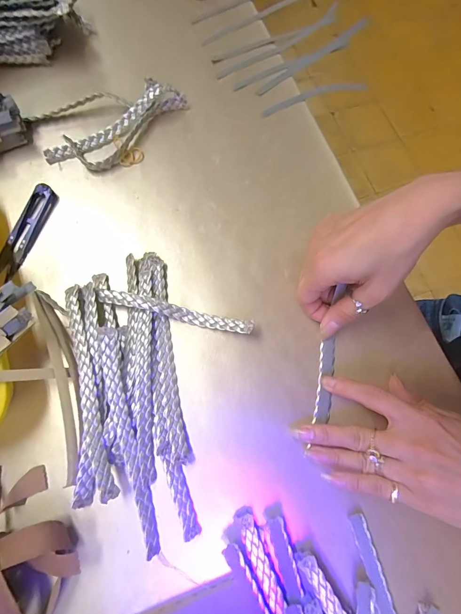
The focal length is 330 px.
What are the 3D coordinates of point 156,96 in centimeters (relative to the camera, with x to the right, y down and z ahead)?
(-7.6, -21.8, 33.7)

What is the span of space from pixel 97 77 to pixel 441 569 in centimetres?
56.5

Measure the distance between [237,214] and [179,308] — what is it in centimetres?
11.2

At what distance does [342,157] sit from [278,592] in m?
1.30

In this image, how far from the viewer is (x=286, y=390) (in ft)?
0.91

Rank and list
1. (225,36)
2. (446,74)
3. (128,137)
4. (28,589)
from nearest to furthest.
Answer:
(28,589)
(128,137)
(225,36)
(446,74)

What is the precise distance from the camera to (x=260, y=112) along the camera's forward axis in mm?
359

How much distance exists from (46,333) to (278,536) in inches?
9.54

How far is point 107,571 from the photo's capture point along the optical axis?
9.31 inches

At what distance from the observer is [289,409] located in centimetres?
27.5

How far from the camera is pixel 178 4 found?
0.41 metres

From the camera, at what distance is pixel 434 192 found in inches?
8.83

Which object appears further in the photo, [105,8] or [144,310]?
[105,8]

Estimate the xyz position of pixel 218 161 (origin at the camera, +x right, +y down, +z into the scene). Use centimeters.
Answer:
(-1.2, -15.3, 34.1)

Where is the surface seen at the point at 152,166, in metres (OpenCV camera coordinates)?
(-0.081, -0.146, 0.338)

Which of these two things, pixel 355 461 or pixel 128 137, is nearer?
pixel 355 461

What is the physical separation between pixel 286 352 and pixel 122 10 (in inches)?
17.82

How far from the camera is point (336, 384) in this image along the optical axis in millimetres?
266

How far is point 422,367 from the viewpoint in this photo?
11.33 inches

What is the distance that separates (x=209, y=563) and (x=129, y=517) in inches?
2.69

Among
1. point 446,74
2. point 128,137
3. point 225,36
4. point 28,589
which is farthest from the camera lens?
point 446,74

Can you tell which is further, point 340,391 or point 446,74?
point 446,74

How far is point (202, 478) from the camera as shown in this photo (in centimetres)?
25.7
